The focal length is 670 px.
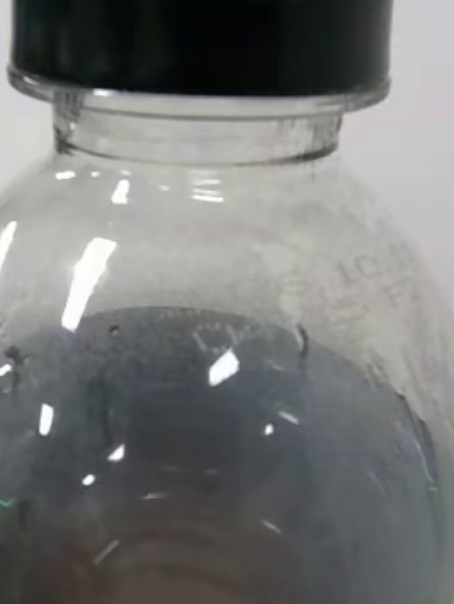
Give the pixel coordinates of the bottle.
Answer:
(186, 524)

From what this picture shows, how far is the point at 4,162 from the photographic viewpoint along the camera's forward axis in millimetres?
593

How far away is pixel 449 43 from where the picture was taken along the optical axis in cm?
30.0

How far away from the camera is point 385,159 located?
330 millimetres

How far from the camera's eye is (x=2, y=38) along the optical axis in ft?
1.818

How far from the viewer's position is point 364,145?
0.336 meters

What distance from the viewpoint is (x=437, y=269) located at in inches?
12.62
